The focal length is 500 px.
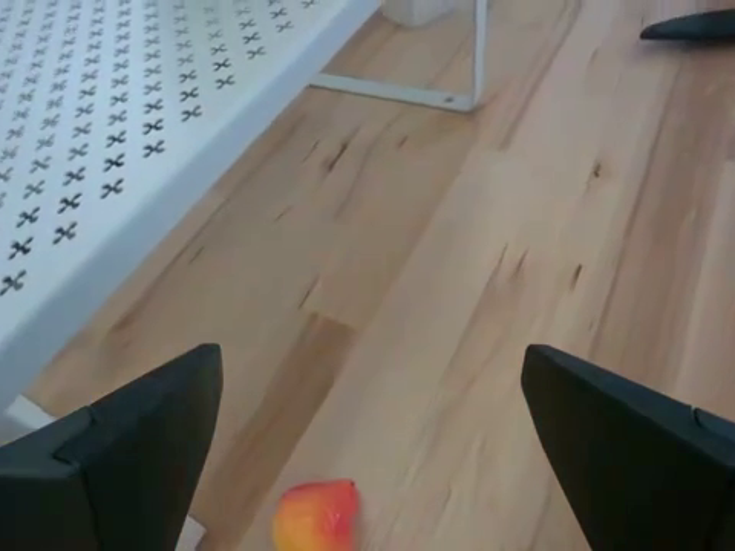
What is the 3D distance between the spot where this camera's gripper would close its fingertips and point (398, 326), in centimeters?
13.4

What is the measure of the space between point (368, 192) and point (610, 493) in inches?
9.57

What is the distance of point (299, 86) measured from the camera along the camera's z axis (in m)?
0.15

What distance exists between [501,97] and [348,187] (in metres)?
0.13

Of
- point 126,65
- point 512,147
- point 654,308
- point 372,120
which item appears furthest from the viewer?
point 372,120

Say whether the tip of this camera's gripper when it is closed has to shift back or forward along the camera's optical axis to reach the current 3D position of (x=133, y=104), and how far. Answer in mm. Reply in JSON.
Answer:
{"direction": "forward", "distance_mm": 33}

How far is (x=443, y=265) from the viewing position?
263 mm

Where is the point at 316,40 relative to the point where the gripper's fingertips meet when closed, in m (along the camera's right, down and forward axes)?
(-0.019, -0.093, 0.043)

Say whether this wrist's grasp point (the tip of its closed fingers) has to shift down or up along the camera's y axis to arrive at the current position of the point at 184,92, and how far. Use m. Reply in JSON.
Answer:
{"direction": "up", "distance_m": 0.074}

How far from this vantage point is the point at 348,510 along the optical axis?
0.18 meters

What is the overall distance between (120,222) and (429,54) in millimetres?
340

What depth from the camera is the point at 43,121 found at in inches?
5.75

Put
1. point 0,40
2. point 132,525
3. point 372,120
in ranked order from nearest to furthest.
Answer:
1. point 132,525
2. point 0,40
3. point 372,120

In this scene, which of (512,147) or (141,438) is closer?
(141,438)

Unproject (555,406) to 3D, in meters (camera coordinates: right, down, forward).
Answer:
(0.036, 0.025, 0.096)

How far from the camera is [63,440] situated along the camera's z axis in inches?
2.35

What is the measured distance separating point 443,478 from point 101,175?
163 mm

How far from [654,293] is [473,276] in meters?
0.08

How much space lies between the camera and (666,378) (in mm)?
211

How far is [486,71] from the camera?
367 millimetres

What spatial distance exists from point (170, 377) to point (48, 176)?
0.265 feet

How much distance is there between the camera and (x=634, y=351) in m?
0.22

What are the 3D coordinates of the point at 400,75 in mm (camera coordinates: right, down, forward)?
(24, -152, 379)

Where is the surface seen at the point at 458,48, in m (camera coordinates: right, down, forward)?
(0.070, -0.177, 0.391)

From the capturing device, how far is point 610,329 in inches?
8.98

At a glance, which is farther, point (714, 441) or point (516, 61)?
point (516, 61)

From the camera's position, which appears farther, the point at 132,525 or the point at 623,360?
the point at 623,360
